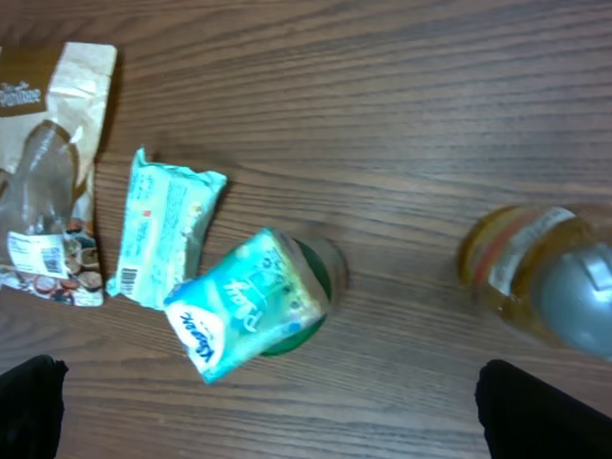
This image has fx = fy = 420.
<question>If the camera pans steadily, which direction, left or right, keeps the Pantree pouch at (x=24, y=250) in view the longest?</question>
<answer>left</answer>
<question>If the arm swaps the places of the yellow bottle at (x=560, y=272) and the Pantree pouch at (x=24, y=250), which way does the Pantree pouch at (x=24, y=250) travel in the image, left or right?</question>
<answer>right</answer>
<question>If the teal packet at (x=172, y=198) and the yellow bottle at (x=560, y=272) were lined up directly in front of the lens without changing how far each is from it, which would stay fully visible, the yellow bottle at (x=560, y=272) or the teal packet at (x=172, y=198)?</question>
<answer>the yellow bottle</answer>
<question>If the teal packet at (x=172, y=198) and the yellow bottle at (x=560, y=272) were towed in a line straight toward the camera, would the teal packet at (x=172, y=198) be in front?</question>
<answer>no</answer>
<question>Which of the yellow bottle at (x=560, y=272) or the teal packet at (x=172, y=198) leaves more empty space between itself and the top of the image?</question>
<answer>the yellow bottle</answer>
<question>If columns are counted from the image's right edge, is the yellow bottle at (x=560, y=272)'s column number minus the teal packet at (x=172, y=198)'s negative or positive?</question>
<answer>negative</answer>
